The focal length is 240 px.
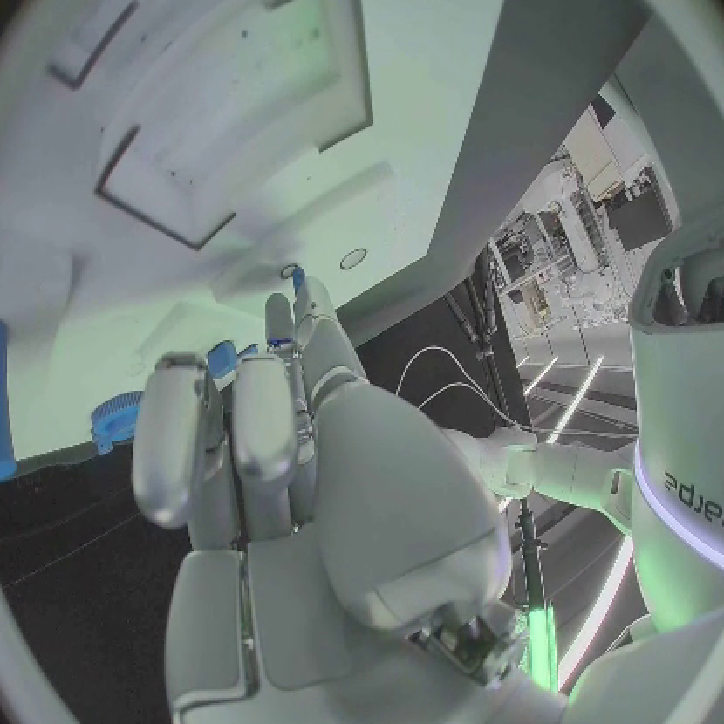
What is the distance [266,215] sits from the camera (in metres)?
0.092

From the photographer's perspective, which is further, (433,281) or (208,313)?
(433,281)

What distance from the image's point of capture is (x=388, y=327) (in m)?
0.644

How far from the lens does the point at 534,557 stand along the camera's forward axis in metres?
0.451

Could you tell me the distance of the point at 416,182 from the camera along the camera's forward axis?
128 millimetres

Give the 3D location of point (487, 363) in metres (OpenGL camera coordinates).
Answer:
(0.380, -0.002, -0.653)

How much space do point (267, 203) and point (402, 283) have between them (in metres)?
0.260

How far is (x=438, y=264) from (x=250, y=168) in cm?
31.9

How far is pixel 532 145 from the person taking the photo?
13.5cm

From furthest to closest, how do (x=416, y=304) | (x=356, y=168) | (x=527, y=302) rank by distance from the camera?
(x=527, y=302) → (x=416, y=304) → (x=356, y=168)

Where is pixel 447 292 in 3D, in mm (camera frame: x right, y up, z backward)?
(242, 161, -635)

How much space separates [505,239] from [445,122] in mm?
3738

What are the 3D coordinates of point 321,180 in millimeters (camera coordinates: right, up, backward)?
(-18, 64, -92)

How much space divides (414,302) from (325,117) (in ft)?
1.617

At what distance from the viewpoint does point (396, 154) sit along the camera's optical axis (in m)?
0.100

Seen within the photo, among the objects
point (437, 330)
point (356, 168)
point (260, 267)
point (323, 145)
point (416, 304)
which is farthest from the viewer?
point (437, 330)

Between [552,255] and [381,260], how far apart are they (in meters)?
3.563

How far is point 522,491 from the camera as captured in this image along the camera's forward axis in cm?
37.5

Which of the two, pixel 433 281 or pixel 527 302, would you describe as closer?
pixel 433 281

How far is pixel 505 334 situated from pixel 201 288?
1519 millimetres

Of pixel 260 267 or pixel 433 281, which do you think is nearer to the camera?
pixel 260 267

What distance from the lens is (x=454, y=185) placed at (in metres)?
0.152

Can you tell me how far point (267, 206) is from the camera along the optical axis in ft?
0.291
